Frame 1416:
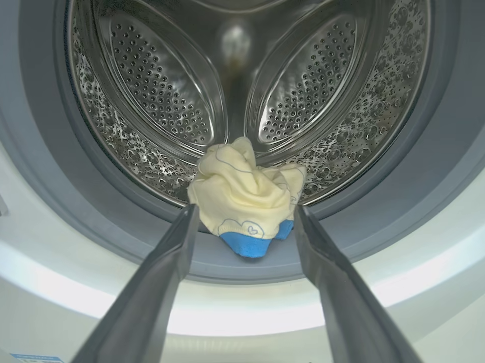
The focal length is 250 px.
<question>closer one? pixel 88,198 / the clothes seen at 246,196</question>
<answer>Pixel 88,198</answer>
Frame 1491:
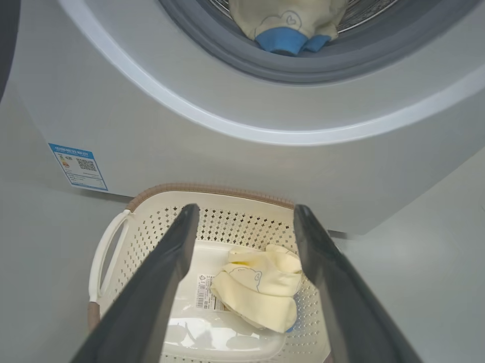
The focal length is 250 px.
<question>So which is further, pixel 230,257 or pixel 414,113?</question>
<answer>Pixel 230,257</answer>
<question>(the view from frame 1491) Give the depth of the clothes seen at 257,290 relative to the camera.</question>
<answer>0.34 m</answer>
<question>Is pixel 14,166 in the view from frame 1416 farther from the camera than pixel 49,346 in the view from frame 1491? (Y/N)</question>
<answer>N</answer>
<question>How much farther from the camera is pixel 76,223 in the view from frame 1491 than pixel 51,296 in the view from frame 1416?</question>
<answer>0.23 m</answer>
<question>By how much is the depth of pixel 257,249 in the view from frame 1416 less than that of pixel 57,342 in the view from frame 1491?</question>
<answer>0.10 m</answer>
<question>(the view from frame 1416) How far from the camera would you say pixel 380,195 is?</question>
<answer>0.23 m</answer>
